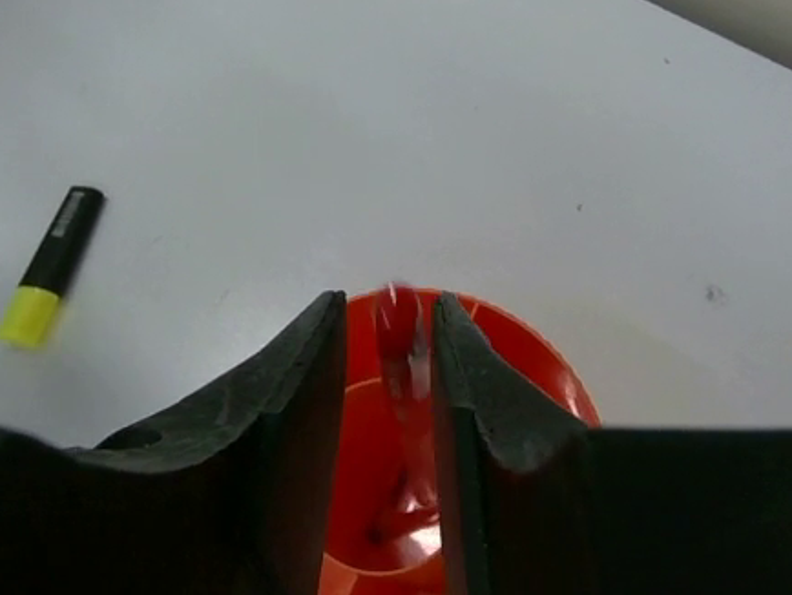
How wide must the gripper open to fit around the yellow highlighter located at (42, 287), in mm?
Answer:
That'd be about 27mm.
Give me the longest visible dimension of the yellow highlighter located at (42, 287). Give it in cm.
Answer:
Best guess, 10.4cm.
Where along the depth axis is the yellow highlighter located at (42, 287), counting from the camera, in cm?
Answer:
It's 42.1cm away.
